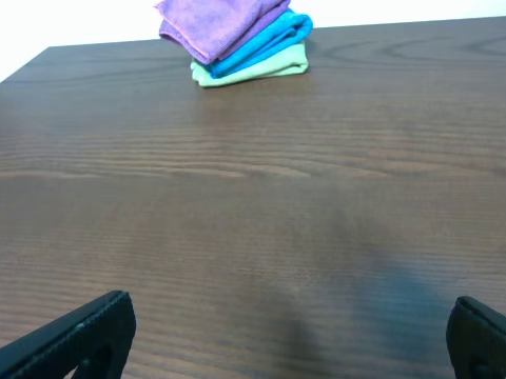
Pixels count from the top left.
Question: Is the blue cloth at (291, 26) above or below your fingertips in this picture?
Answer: The blue cloth at (291, 26) appears above the fingertips in the picture.

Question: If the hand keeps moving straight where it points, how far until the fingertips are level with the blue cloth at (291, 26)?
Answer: 42.0 centimetres from the fingertips.

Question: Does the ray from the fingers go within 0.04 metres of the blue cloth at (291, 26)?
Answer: No.

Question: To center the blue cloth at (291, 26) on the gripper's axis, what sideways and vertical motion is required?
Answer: You'd move 0.4 centimetres to the right and 6.8 centimetres up.

